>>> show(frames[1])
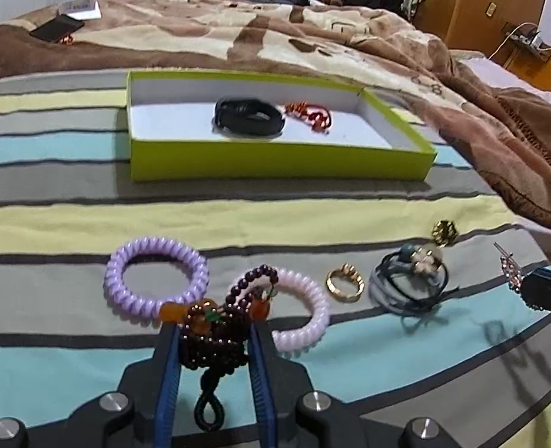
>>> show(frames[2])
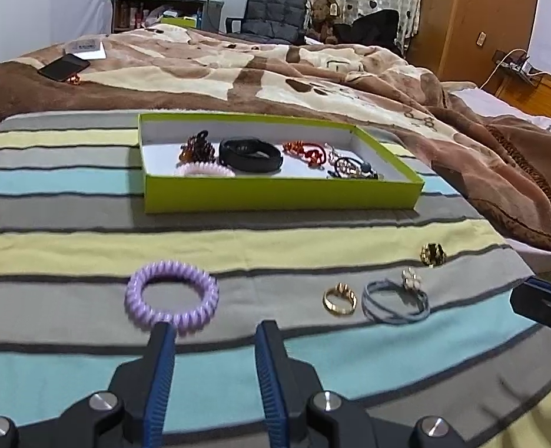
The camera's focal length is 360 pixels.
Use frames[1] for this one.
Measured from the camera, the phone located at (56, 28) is 0.668 m away.
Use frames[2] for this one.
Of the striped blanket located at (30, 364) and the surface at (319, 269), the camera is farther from the surface at (319, 269).
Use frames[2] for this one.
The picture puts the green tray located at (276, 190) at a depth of 0.294 m.
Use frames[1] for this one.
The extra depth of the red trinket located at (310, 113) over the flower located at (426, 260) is 0.139 m.
